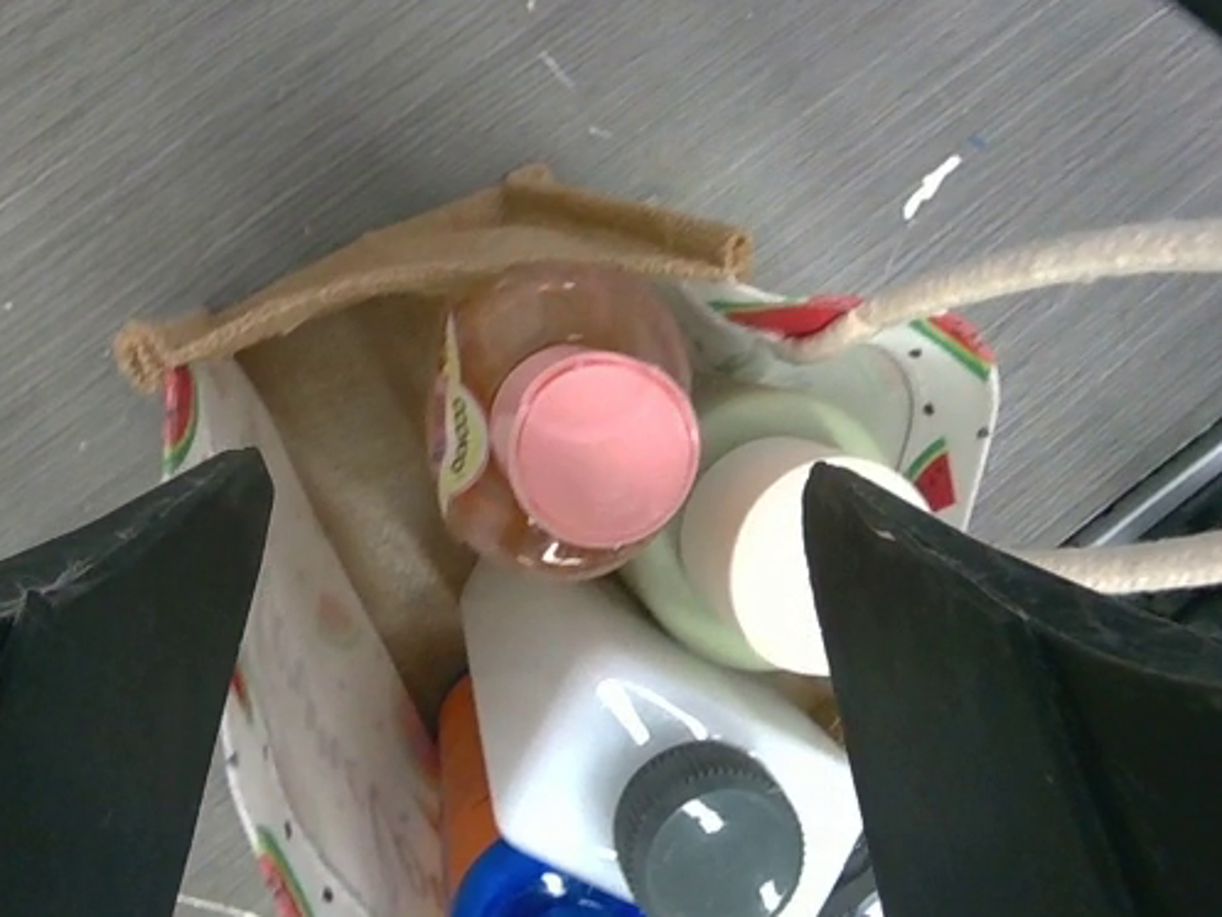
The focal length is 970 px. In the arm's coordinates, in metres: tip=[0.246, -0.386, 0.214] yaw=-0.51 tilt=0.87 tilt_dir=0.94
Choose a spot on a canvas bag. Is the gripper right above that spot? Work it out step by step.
Canvas bag: pixel (355, 630)
Where the gripper would land: (534, 474)
Offset right in the picture ≈ -0.036 m
Offset up in the picture ≈ -0.077 m
Picture right, in the arm's axes = (cos(yaw), sin(yaw)) = (cos(-0.51), sin(-0.51)) = (0.873, -0.488)
Picture up, in the arm's axes = (-sin(yaw), cos(yaw)) = (0.488, 0.873)
Move = offset right * picture right + offset up * picture up = -0.036 * (0.873, -0.488) + (-0.077) * (0.488, 0.873) = (-0.069, -0.050) m
Goal = tip + move = (0.246, -0.386) + (-0.069, -0.050) = (0.177, -0.436) m
Distance to move = sqrt((-0.069)^2 + (-0.050)^2) = 0.085 m
Lined up (within 0.02 m)? 0.085 >= 0.02, so no
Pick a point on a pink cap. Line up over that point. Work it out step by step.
Pink cap: pixel (593, 436)
Where the gripper would land: (534, 474)
Offset right in the picture ≈ 0.008 m
Offset up in the picture ≈ 0.006 m
Picture right, in the arm's axes = (cos(yaw), sin(yaw)) = (cos(-0.51), sin(-0.51)) = (0.873, -0.488)
Picture up, in the arm's axes = (-sin(yaw), cos(yaw)) = (0.488, 0.873)
Move = offset right * picture right + offset up * picture up = 0.008 * (0.873, -0.488) + 0.006 * (0.488, 0.873) = (0.010, 0.001) m
Goal = tip + move = (0.246, -0.386) + (0.010, 0.001) = (0.256, -0.385) m
Distance to move = sqrt(0.010^2 + 0.001^2) = 0.010 m
Lined up before the move (within 0.02 m)? 0.010 < 0.02, so yes
